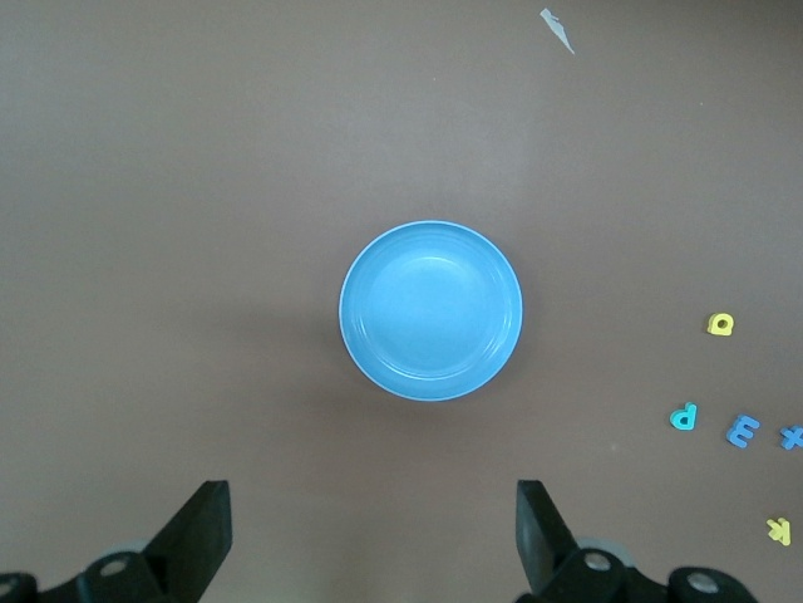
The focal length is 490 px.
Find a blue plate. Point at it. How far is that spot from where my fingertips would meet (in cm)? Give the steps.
Where the fingertips would meet: pixel (374, 491), depth ≈ 16.4 cm
Blue plate: pixel (430, 295), depth ≈ 53.8 cm
Ahead = object depth - fingertip depth = 53.8 - 16.4 = 37.4 cm
Right of the fingertips ≈ 3.8 cm
Down from the fingertips ≈ -7.5 cm
Straight-line distance = √(ahead² + right² + down²) = √(37.4² + 3.8² + (-7.5)²) = 38.3 cm
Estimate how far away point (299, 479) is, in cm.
58.1
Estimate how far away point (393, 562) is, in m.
0.601
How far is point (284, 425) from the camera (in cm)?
56.9
